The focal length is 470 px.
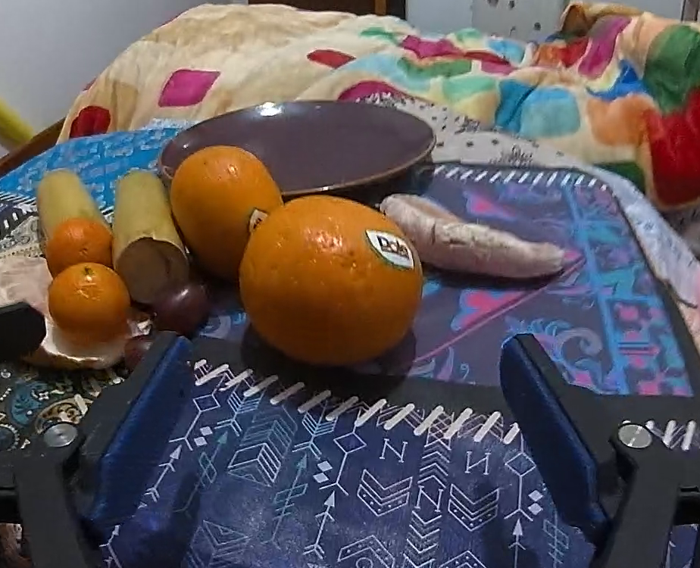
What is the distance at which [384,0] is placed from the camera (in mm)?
1796

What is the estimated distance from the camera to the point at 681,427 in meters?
0.14

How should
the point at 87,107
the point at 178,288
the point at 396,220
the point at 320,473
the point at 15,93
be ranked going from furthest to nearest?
the point at 15,93 → the point at 87,107 → the point at 396,220 → the point at 178,288 → the point at 320,473

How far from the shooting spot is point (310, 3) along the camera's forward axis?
2364 mm

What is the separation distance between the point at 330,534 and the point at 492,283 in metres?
0.14

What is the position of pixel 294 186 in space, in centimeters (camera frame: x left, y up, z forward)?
(3.5, 6.0, 28.5)

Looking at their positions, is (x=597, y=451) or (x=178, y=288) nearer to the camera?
(x=597, y=451)

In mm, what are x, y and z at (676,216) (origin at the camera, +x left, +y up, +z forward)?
(-418, 72, 490)

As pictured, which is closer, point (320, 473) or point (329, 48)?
point (320, 473)

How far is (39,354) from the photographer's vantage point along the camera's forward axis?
0.15 meters

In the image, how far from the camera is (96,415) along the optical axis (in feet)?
0.25

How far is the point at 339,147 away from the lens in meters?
0.33

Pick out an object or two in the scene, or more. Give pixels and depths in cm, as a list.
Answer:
- stickered orange (331, 281): 14.5 cm

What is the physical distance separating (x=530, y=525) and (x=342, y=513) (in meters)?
0.06

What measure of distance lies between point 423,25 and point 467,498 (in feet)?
6.94

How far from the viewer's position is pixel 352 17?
0.96 m

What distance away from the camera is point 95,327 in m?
0.15

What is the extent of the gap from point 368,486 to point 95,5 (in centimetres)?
190.2
